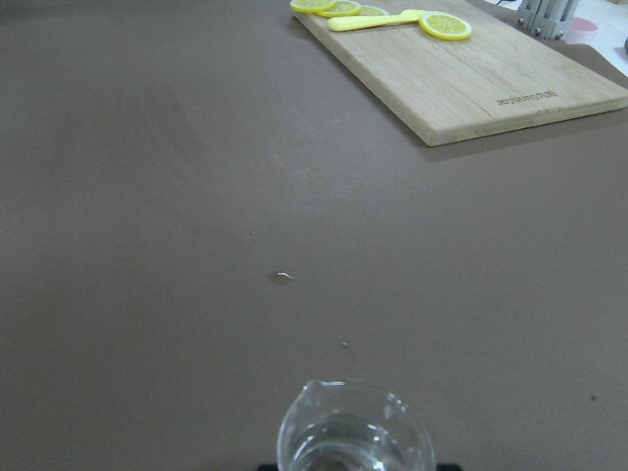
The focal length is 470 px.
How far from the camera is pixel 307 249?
29.8 centimetres

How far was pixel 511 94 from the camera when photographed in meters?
0.437

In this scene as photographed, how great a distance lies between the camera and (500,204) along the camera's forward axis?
1.124 ft

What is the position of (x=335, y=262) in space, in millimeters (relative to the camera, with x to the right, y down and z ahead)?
(13, 17, 291)

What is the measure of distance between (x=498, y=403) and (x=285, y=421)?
0.104 meters

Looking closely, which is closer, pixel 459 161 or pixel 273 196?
pixel 273 196

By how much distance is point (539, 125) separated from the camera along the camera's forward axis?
0.432 meters

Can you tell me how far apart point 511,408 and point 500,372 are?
2.0 cm

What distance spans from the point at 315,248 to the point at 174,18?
0.423 metres

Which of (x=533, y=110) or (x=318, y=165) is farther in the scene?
(x=533, y=110)

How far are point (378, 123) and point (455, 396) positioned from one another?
260 millimetres

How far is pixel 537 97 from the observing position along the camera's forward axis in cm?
43.7

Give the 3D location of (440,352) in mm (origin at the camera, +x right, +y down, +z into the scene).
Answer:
(67, 62, 248)

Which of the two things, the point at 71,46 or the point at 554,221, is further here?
the point at 71,46

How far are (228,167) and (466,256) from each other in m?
0.185

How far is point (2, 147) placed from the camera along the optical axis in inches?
14.06

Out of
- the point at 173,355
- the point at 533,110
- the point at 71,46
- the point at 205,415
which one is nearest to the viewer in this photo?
the point at 205,415

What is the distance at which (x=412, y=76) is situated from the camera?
0.454m

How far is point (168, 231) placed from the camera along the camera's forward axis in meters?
0.302

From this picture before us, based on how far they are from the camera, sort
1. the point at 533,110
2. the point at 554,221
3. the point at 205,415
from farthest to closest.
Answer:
the point at 533,110 > the point at 554,221 > the point at 205,415

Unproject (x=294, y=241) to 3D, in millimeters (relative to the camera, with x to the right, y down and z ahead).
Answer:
(-12, 4, 303)

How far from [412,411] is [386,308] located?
62 millimetres

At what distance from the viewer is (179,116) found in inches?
15.96
